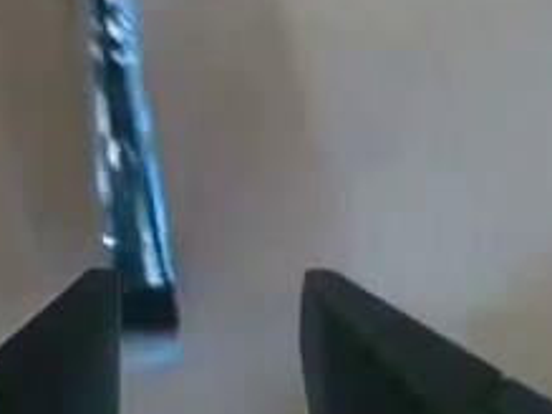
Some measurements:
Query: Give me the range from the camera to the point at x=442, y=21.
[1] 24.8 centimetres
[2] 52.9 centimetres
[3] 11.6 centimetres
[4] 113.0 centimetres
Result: 3
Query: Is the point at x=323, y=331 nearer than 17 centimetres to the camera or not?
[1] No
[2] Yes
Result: 2
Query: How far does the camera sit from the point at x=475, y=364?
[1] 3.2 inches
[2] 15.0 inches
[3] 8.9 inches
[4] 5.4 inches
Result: 1
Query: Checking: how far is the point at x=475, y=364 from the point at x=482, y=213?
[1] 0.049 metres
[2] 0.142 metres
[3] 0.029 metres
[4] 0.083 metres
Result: 1
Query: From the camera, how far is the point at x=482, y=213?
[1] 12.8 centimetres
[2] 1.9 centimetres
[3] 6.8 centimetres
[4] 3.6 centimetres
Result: 1
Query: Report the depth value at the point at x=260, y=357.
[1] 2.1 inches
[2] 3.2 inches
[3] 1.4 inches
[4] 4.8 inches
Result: 4
